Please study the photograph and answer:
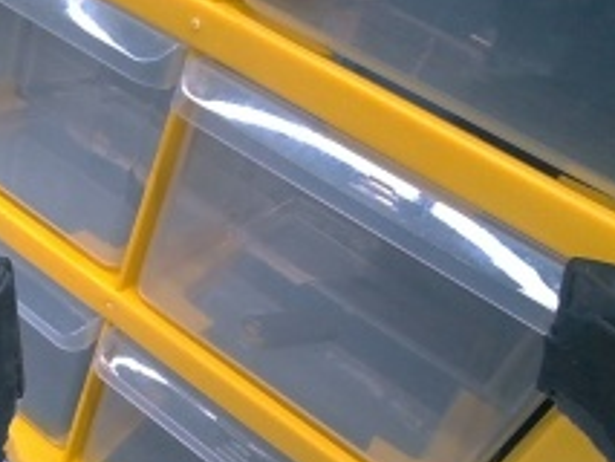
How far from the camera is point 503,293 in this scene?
140 millimetres

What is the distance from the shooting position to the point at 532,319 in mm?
139

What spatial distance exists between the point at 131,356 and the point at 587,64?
0.492 feet

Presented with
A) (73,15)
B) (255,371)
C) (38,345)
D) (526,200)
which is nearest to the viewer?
(526,200)

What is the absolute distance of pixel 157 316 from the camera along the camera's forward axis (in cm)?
19.6

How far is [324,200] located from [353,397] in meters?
0.060

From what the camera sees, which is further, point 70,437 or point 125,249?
point 70,437

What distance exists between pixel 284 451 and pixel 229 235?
67 mm

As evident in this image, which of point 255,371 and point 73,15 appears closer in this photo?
point 73,15

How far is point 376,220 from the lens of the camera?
14.5cm

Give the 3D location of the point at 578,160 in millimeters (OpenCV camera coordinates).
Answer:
(55, -14, 137)

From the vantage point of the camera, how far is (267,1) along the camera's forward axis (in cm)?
15.2

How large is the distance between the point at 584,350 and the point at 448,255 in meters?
0.052

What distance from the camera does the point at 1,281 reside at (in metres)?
0.084

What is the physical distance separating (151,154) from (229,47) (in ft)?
0.138

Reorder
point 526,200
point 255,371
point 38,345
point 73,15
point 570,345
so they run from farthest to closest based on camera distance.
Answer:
point 38,345 → point 255,371 → point 73,15 → point 526,200 → point 570,345

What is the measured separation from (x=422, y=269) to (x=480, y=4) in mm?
59

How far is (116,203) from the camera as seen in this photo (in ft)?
0.623

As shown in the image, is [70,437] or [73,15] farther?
[70,437]

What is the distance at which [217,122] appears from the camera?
15.4 cm

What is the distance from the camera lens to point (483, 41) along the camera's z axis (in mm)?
137

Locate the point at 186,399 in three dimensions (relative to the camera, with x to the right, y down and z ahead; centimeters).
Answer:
(-3.9, 5.3, 19.4)

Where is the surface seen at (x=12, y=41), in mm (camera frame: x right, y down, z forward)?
(-92, -59, 187)
